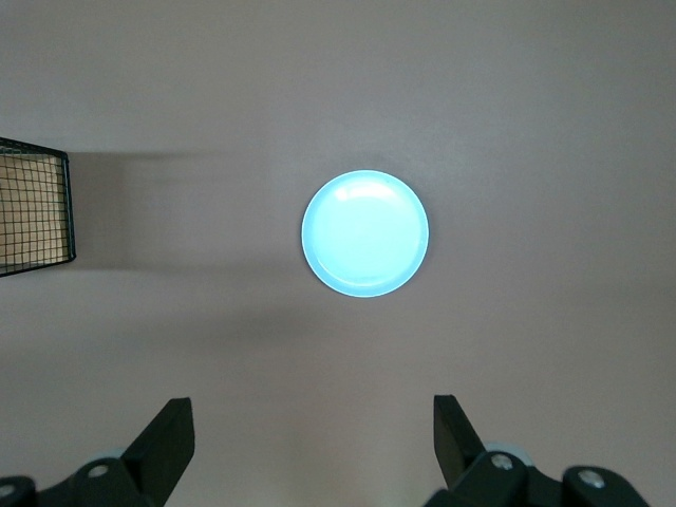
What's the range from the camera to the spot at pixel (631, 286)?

Approximately 62.8 cm

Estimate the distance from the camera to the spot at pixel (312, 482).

Approximately 65.7 cm

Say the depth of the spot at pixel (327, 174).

Approximately 59.8 cm

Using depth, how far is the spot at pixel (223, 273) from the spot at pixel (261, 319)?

Approximately 9.1 cm

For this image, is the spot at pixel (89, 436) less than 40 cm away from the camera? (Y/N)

N

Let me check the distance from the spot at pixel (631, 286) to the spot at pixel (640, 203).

Approximately 12.9 cm

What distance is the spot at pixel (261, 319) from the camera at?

Approximately 62.2 cm

